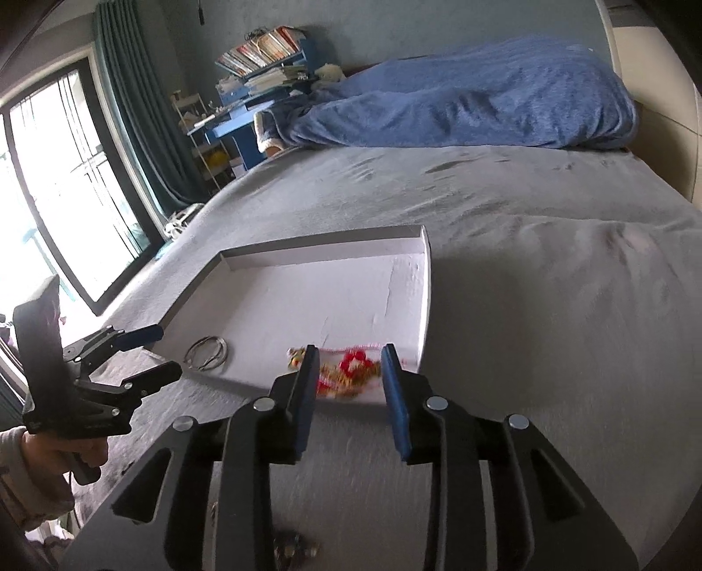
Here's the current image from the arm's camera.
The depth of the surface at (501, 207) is 33 centimeters.
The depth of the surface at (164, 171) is 153 centimeters.
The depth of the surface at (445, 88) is 66 centimeters.
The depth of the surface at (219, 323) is 30 centimeters.
